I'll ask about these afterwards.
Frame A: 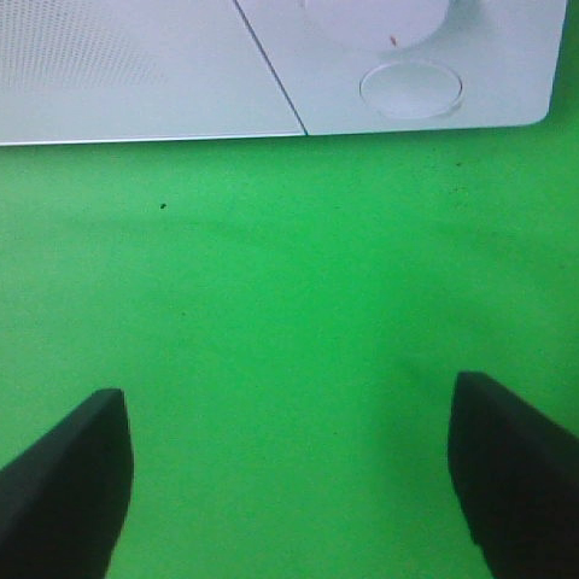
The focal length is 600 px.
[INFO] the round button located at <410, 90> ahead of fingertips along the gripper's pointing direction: 9.1 cm
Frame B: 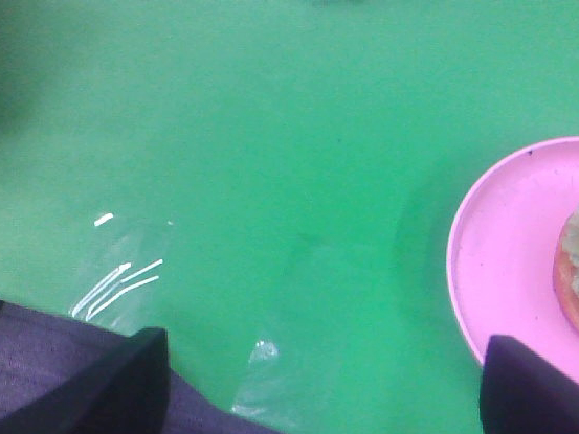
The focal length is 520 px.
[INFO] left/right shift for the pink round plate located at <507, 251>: right: 12.7 cm
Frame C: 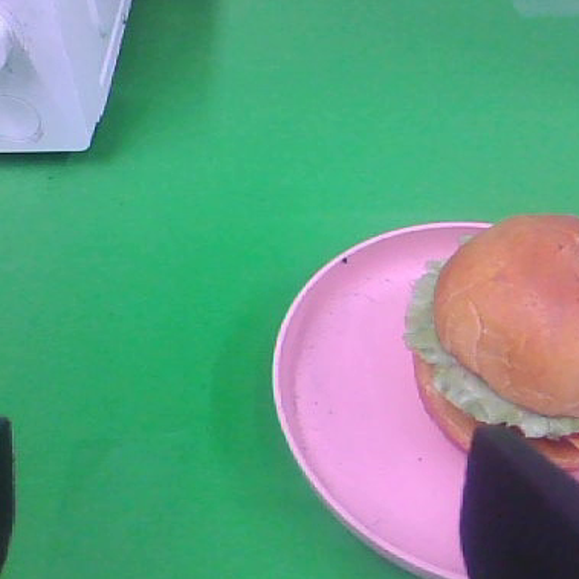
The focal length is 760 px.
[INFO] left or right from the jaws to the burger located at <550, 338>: right
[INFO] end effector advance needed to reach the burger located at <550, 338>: 16.5 cm
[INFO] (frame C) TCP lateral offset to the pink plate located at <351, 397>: right: 5.9 cm
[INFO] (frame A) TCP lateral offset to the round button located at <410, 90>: right: 4.3 cm
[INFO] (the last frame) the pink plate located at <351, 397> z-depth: 38.6 cm
